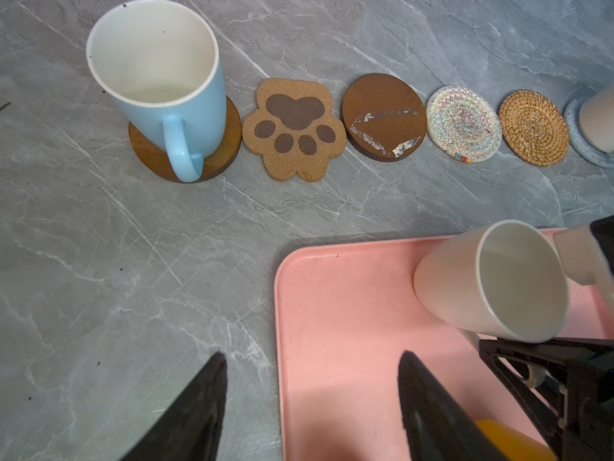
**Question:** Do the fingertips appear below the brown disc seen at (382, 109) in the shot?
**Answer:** Yes.

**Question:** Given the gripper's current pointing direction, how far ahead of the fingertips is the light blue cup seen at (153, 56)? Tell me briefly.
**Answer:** About 0.199 m.

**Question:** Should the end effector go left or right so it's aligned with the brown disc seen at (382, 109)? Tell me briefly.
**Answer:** Right, I think.

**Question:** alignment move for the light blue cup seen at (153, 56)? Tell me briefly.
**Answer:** Move the gripper 0.130 m left and 0.093 m up.

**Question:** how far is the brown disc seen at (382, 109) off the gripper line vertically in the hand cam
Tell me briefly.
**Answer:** 0.043 m up relative to the gripper axis.

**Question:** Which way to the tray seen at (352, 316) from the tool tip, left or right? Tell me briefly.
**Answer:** For the tray, it's right.

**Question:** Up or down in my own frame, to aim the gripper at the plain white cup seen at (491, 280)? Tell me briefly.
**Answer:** Move down.

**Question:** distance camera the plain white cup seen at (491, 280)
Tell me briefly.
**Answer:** It's roughly 0.264 m from the lens.

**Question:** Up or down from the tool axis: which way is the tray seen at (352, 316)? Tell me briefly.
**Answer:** Shift down.

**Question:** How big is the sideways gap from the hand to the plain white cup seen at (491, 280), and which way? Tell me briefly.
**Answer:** Looks like 0.173 m right.

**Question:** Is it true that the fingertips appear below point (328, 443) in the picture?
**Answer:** No.

